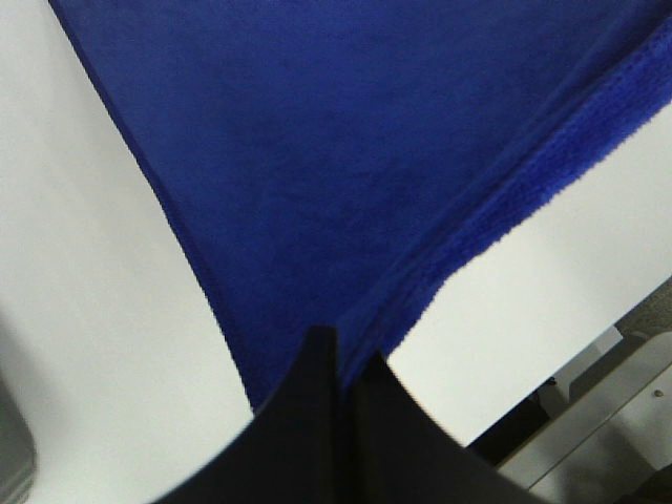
camera depth of point <309, 432> ... 8 cm.
distance point <392, 410> to point <106, 128> ... 36 cm.
point <392, 410> camera depth ... 8 cm.
depth at point <106, 128> ... 38 cm.
depth to point <564, 407> ... 65 cm.
estimated depth of point <114, 303> ... 37 cm.
point <667, 131> z-depth ... 42 cm.
